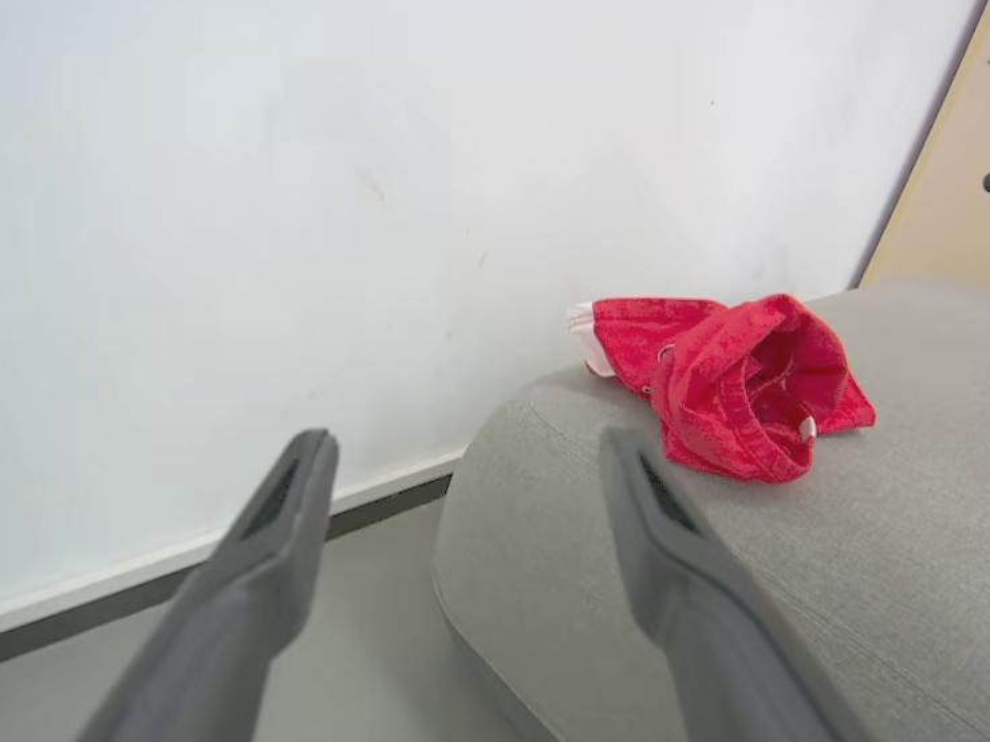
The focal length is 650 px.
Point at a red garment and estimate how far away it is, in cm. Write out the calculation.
Pixel: (740, 368)
Opposite edges: (732, 307), (736, 477)
Apparent size = √((736 - 732)² + (477 - 307)²) = 170 px
True size ≈ 11.2 cm
Distance = focal length × true size / apparent size = 650 × 11.2 / 170 = 42.8 cm
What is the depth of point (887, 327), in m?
0.656
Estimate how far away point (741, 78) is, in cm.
87.9
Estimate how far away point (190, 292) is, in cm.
54.9
